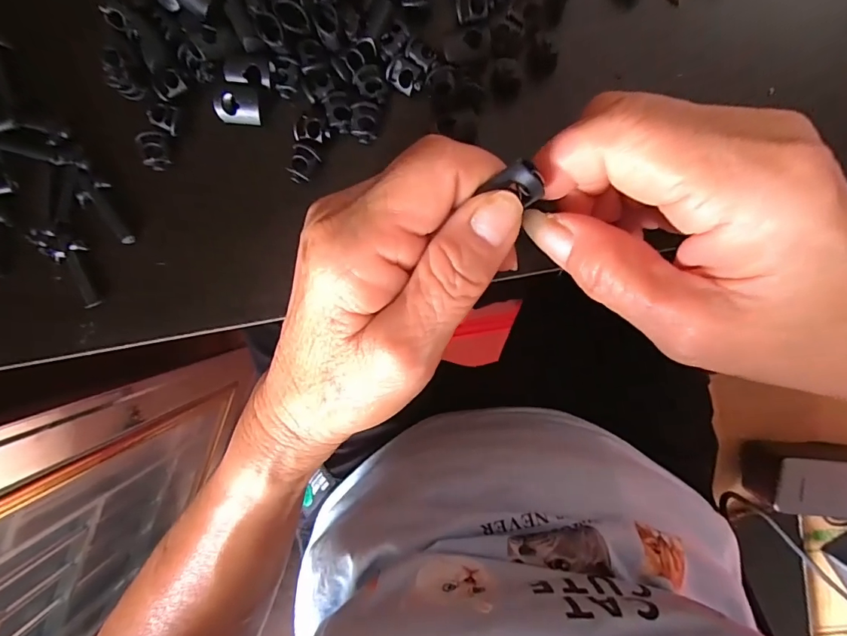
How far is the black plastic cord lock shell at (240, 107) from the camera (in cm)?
19.0
